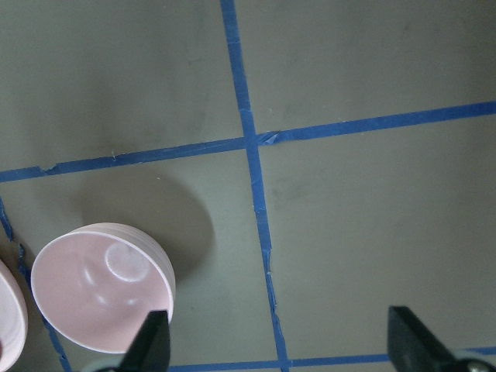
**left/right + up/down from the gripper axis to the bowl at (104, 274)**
Left: 0.153 m, down: 0.045 m.

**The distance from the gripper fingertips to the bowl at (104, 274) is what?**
0.239 m.

